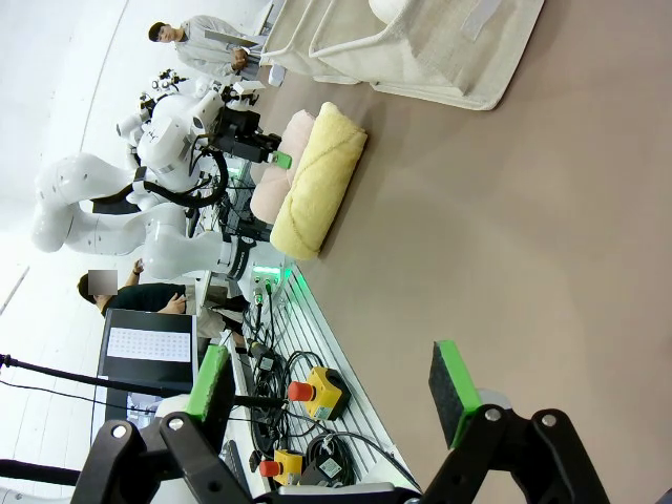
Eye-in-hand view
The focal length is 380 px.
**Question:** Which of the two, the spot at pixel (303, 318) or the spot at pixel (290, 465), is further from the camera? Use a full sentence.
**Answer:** Of the pair the spot at pixel (303, 318) and the spot at pixel (290, 465), the one farther out is the spot at pixel (303, 318).

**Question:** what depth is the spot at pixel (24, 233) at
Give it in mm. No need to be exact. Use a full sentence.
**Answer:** The depth at the spot at pixel (24, 233) is 3347 millimeters.

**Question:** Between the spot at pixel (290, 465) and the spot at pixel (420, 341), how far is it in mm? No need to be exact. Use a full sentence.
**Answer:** The spot at pixel (420, 341) and the spot at pixel (290, 465) are 540 millimeters apart.

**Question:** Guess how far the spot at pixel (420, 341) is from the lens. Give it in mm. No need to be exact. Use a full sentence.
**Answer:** The z-distance from the camera to the spot at pixel (420, 341) is 352 millimeters.

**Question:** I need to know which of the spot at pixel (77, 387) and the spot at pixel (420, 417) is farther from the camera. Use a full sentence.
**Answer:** For the spot at pixel (77, 387) versus the spot at pixel (420, 417), the deeper object is the spot at pixel (77, 387).

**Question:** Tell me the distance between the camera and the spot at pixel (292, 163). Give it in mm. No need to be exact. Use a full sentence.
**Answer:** Measured from the camera, the spot at pixel (292, 163) is 661 millimeters away.

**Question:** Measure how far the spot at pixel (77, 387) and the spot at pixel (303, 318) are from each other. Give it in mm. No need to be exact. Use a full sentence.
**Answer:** The distance from the spot at pixel (77, 387) to the spot at pixel (303, 318) is 2532 millimeters.

